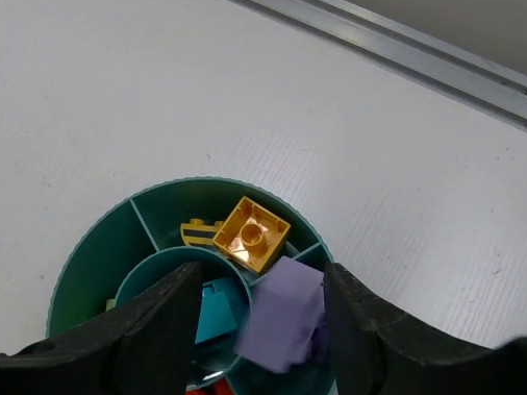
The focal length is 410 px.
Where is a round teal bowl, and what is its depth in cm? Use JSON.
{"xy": [132, 246], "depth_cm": 24.9}
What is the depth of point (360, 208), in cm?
30.9
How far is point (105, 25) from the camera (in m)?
0.365
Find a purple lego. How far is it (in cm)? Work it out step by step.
Position in the image: (287, 303)
Endpoints: (269, 369), (303, 265)
Size in the image = √((303 - 269)² + (369 - 265)²) = 109 px
True size ≈ 4.9 cm
Depth = focal length · true size / size in the image = 410 · 4.9 / 109 = 18.4 cm
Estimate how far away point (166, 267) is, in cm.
19.7
